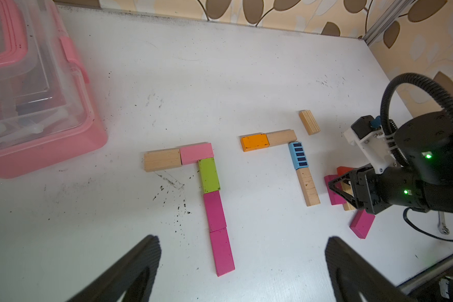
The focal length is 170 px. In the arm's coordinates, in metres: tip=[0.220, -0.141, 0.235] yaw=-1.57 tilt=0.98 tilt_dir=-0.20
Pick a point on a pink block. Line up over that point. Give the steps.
Pink block: at (219, 239)
Where the gripper would land: (206, 243)
Gap right in the picture ≈ 0.020 m
Gap up in the picture ≈ 0.006 m
Picture right, in the arm's axes = (cos(yaw), sin(yaw)) = (cos(-1.57), sin(-1.57)) = (0.001, -1.000)
Picture up, in the arm's axes = (-sin(yaw), cos(yaw)) = (1.000, 0.001)
Move = gap right × picture right + gap up × picture up = 0.020 × (0.001, -1.000) + 0.006 × (1.000, 0.001) = (0.006, -0.020) m
Goal = tip + move = (0.220, -0.141) + (0.006, -0.020) = (0.226, -0.161) m
Distance to move = √(0.006² + (-0.020)²) = 0.021 m
Lined up before moving (within 0.02 m)? 0.021 ≥ 0.02, so no
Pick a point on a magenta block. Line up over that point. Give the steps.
Magenta block: at (362, 222)
Where the gripper would land: (206, 243)
Gap right in the picture ≈ 0.314 m
Gap up in the picture ≈ 0.037 m
Picture right, in the arm's axes = (cos(yaw), sin(yaw)) = (cos(-1.57), sin(-1.57)) = (0.001, -1.000)
Picture up, in the arm's axes = (-sin(yaw), cos(yaw)) = (1.000, 0.001)
Move = gap right × picture right + gap up × picture up = 0.314 × (0.001, -1.000) + 0.037 × (1.000, 0.001) = (0.037, -0.314) m
Goal = tip + move = (0.220, -0.141) + (0.037, -0.314) = (0.257, -0.455) m
Distance to move = √(0.037² + (-0.314)²) = 0.316 m
Lined up before moving (within 0.02 m)? 0.316 ≥ 0.02, so no
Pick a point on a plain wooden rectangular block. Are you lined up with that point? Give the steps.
Plain wooden rectangular block: at (158, 159)
Where the gripper would land: (206, 243)
Gap right in the picture ≈ -0.098 m
Gap up in the picture ≈ 0.123 m
Picture right, in the arm's axes = (cos(yaw), sin(yaw)) = (cos(-1.57), sin(-1.57)) = (0.001, -1.000)
Picture up, in the arm's axes = (-sin(yaw), cos(yaw)) = (1.000, 0.001)
Move = gap right × picture right + gap up × picture up = -0.098 × (0.001, -1.000) + 0.123 × (1.000, 0.001) = (0.123, 0.098) m
Goal = tip + move = (0.220, -0.141) + (0.123, 0.098) = (0.343, -0.043) m
Distance to move = √(0.123² + 0.098²) = 0.157 m
Lined up (within 0.02 m)? 0.157 ≥ 0.02, so no
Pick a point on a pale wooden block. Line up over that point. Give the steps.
Pale wooden block: at (307, 118)
Where the gripper would land: (206, 243)
Gap right in the picture ≈ 0.222 m
Gap up in the picture ≈ 0.263 m
Picture right, in the arm's axes = (cos(yaw), sin(yaw)) = (cos(-1.57), sin(-1.57)) = (0.001, -1.000)
Picture up, in the arm's axes = (-sin(yaw), cos(yaw)) = (1.000, 0.001)
Move = gap right × picture right + gap up × picture up = 0.222 × (0.001, -1.000) + 0.263 × (1.000, 0.001) = (0.263, -0.222) m
Goal = tip + move = (0.220, -0.141) + (0.263, -0.222) = (0.483, -0.363) m
Distance to move = √(0.263² + (-0.222)²) = 0.344 m
Lined up before moving (within 0.02 m)? 0.344 ≥ 0.02, so no
